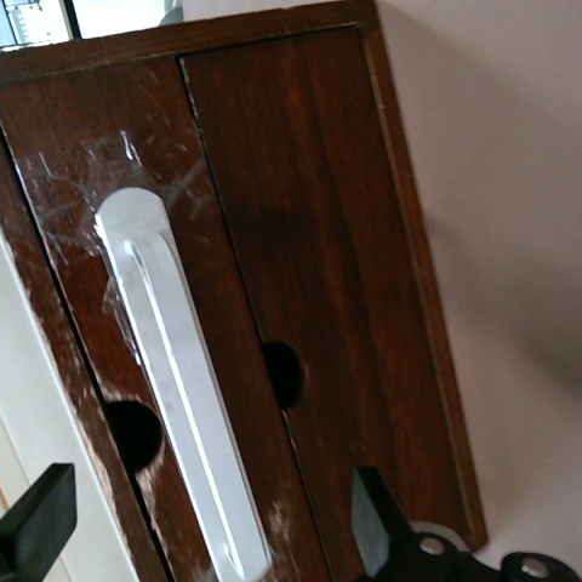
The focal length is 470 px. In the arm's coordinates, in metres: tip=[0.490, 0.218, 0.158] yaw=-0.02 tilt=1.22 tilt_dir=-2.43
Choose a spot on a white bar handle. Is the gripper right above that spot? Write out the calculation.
White bar handle: pixel (176, 388)
Spot straight below the gripper: (551, 285)
Error right in the image ≈ -0.049 m
Error up in the image ≈ -0.036 m
Image right, in the arm's axes = (cos(yaw), sin(yaw)) = (cos(-0.02), sin(-0.02)) = (1.000, -0.020)
Image up, in the arm's axes = (-sin(yaw), cos(yaw)) = (0.020, 1.000)
Move = error right · image right + error up · image up = -0.049 · (1.000, -0.020) + (-0.036) · (0.020, 1.000) = (-0.050, -0.035) m
Goal = tip + move = (0.490, 0.218) + (-0.050, -0.035) = (0.440, 0.183) m
Length of the move = √((-0.050)² + (-0.035)²) = 0.061 m
Lined up (within 0.02 m)? 0.061 ≥ 0.02, so no
